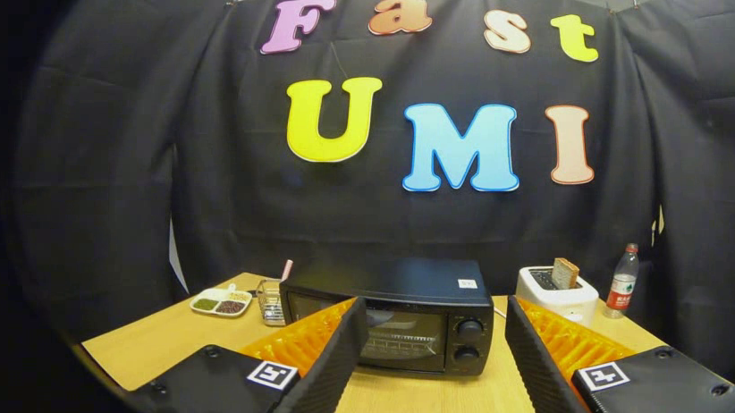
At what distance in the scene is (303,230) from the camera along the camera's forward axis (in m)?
0.942

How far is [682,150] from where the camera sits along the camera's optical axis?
460 millimetres

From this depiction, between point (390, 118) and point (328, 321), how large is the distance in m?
0.861

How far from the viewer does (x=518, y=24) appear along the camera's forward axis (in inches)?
32.23

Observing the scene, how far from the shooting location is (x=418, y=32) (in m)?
0.888

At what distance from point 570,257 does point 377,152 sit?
0.753 metres

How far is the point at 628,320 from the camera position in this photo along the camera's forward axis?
417mm

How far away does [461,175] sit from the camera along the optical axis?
0.846 metres

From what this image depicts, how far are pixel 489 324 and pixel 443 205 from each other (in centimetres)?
54.4

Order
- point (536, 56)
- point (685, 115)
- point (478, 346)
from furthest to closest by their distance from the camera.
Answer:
1. point (536, 56)
2. point (685, 115)
3. point (478, 346)

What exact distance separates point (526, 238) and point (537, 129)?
1.358 ft

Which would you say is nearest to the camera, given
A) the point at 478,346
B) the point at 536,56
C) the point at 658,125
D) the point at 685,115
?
the point at 478,346

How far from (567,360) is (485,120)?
90.0 cm

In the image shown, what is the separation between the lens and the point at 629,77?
0.659 m

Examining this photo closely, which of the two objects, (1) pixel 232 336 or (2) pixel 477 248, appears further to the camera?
(2) pixel 477 248

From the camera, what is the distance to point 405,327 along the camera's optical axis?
0.395m

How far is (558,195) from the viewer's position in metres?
0.787

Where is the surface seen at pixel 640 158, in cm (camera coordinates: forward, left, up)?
(63.2, -87.0, 17.2)

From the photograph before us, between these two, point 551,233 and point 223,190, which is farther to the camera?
point 223,190

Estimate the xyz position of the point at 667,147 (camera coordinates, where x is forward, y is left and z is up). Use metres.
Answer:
(0.523, -0.896, 0.199)

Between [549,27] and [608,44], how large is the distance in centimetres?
27.9

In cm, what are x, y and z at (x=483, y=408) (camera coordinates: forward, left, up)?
(30.9, -13.9, -35.2)

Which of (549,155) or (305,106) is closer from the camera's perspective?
(549,155)
